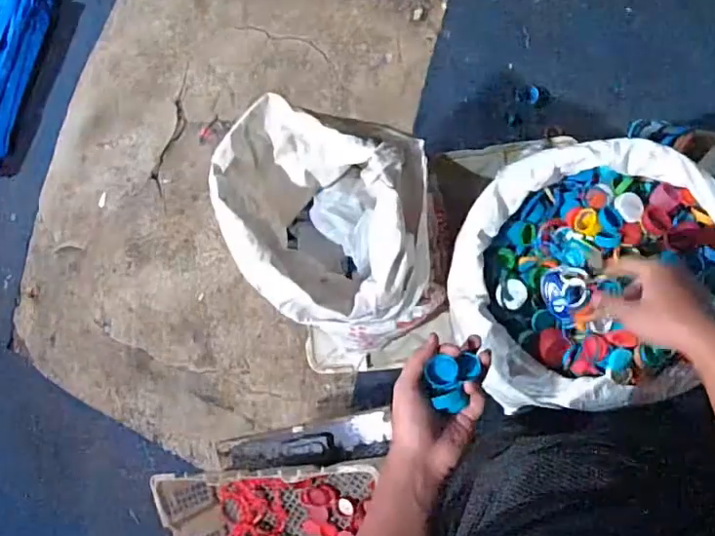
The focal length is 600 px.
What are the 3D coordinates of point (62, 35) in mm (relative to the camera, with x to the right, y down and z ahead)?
(-1113, -746, 1843)

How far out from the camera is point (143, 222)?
1769mm

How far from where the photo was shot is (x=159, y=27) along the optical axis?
174.8 centimetres

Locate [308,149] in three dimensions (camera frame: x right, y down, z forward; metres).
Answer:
(-0.071, -0.159, 0.817)

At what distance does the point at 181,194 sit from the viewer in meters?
1.750

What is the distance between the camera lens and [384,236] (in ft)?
2.464

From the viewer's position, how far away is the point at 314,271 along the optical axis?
82.3 centimetres

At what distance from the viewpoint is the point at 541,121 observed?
140.6 cm

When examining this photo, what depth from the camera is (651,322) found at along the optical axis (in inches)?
19.91

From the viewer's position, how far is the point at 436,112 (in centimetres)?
147.4

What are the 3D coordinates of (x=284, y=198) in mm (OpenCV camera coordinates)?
(-116, -105, 935)

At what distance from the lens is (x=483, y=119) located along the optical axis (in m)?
1.442
